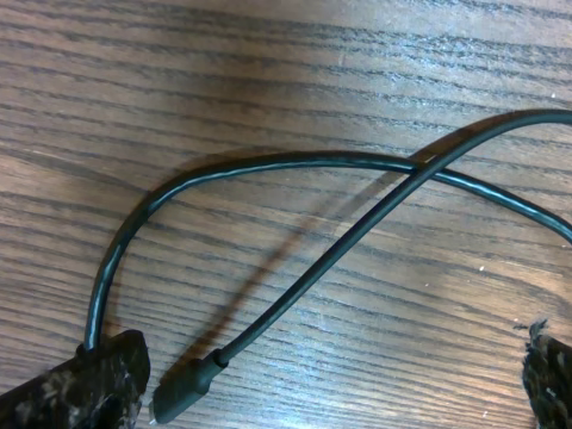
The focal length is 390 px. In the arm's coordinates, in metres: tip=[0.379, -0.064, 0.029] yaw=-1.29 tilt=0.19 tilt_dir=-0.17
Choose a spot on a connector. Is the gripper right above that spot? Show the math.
Connector: at (180, 391)
Spot straight below the gripper: (328, 286)
Gap right in the picture: about -0.050 m
Gap up in the picture: about -0.034 m
Picture right, in the arm's axes = (cos(yaw), sin(yaw)) = (cos(-1.29), sin(-1.29)) = (0.277, -0.961)
Picture up, in the arm's axes = (-sin(yaw), cos(yaw)) = (0.961, 0.277)
Move = gap right * picture right + gap up * picture up = -0.050 * (0.277, -0.961) + (-0.034) * (0.961, 0.277) = (-0.047, 0.039) m
Target = tip + move = (0.379, -0.064) + (-0.047, 0.039) = (0.332, -0.025) m
Length of the move = sqrt((-0.047)^2 + 0.039^2) = 0.061 m
Lined up (within 0.02 m)? 0.061 >= 0.02, so no
